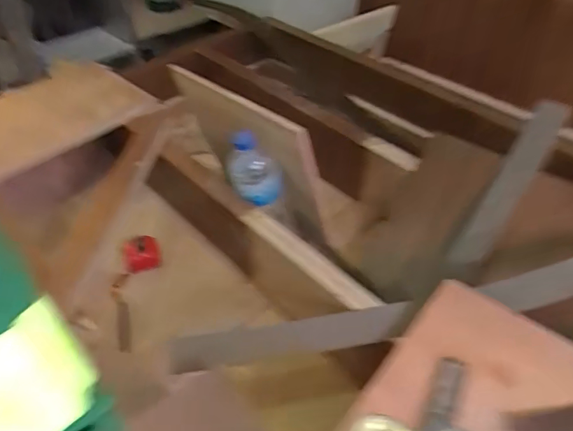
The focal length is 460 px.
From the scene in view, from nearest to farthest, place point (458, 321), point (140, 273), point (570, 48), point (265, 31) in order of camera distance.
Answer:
point (458, 321), point (140, 273), point (265, 31), point (570, 48)

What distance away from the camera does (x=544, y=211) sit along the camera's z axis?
66.3 cm

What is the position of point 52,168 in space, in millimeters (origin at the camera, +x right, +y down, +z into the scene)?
(-570, -114, 1127)

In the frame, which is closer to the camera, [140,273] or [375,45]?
[140,273]

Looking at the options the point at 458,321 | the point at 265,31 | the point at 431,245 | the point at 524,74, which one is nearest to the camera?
the point at 458,321

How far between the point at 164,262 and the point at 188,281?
2.84 inches

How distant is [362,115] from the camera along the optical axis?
1.096 m

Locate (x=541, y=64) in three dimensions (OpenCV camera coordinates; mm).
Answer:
(839, -496, 1515)

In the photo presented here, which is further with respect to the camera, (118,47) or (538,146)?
(118,47)

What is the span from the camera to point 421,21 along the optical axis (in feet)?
4.681

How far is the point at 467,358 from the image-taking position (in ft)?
1.704

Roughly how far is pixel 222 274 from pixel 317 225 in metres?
0.199

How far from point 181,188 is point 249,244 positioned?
0.205m

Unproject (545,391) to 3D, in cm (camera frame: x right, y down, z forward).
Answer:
(27.9, 19.0, 49.5)

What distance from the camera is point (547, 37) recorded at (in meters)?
1.425

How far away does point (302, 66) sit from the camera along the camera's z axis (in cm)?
118.2

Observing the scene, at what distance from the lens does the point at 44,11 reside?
1.853 metres

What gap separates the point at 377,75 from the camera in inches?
40.19

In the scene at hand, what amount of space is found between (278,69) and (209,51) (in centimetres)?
18.5

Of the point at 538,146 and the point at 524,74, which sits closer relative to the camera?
the point at 538,146

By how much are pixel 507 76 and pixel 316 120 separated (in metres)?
1.039

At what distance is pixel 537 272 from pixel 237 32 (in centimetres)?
92.3

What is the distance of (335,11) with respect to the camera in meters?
1.514
